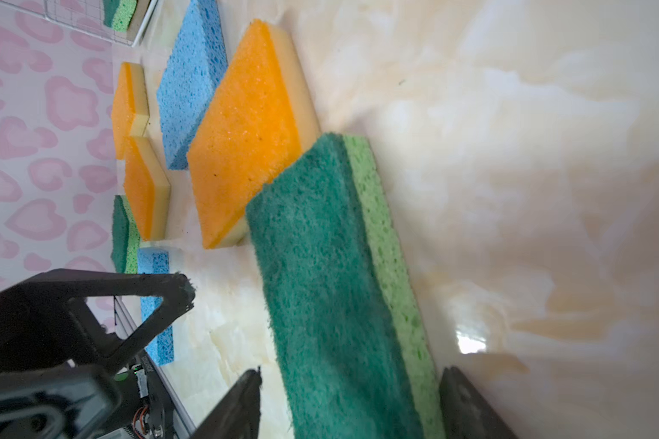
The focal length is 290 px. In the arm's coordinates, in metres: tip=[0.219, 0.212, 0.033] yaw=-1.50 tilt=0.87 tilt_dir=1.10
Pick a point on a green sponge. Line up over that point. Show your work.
Green sponge: at (345, 319)
Where the gripper would land: (356, 380)
Offset right in the image ≈ -0.006 m
Offset up in the image ≈ 0.018 m
Image right, in the arm's axes = (cos(yaw), sin(yaw)) = (cos(-1.50), sin(-1.50)) = (0.071, -0.997)
Image up, in the arm's axes = (-sin(yaw), cos(yaw)) = (0.997, 0.071)
Move = offset right × image right + offset up × image up = -0.006 × (0.071, -0.997) + 0.018 × (0.997, 0.071) = (0.018, 0.007) m
Goal = tip + move = (0.219, 0.212) + (0.018, 0.007) = (0.237, 0.219) m
Length of the move = √(0.018² + 0.007²) = 0.019 m
Already lined up (within 0.02 m)? 0.019 < 0.02, so yes
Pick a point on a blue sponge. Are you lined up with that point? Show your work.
Blue sponge: at (196, 66)
Where the gripper would land: (356, 380)
Offset right in the image ≈ -0.158 m
Offset up in the image ≈ 0.147 m
Image right, in the arm's axes = (cos(yaw), sin(yaw)) = (cos(-1.50), sin(-1.50)) = (0.071, -0.997)
Image up, in the arm's axes = (-sin(yaw), cos(yaw)) = (0.997, 0.071)
Move = offset right × image right + offset up × image up = -0.158 × (0.071, -0.997) + 0.147 × (0.997, 0.071) = (0.135, 0.168) m
Goal = tip + move = (0.219, 0.212) + (0.135, 0.168) = (0.354, 0.380) m
Length of the move = √(0.135² + 0.168²) = 0.216 m
Lined up (within 0.02 m)? 0.216 ≥ 0.02, so no
